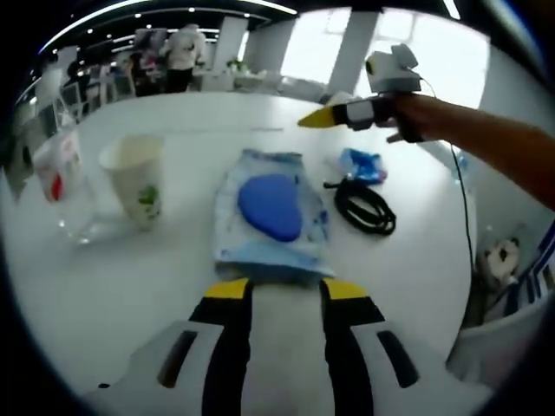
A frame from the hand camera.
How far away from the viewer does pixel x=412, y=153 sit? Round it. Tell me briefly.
The image puts pixel x=412, y=153 at a depth of 84 cm.
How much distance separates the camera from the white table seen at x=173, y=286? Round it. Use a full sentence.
The camera is separated from the white table seen at x=173, y=286 by 12 cm.
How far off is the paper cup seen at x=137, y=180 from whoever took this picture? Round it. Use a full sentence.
The depth of the paper cup seen at x=137, y=180 is 11 cm.
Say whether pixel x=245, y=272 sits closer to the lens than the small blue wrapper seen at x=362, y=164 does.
yes
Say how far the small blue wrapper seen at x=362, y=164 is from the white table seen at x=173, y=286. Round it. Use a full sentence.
The distance of the small blue wrapper seen at x=362, y=164 from the white table seen at x=173, y=286 is about 39 cm.
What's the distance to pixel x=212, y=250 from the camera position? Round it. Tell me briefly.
Measured from the camera, pixel x=212, y=250 is 16 cm away.
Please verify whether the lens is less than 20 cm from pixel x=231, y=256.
yes
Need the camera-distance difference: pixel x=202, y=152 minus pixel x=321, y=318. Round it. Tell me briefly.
Relative to pixel x=321, y=318, pixel x=202, y=152 is further back by 15 cm.
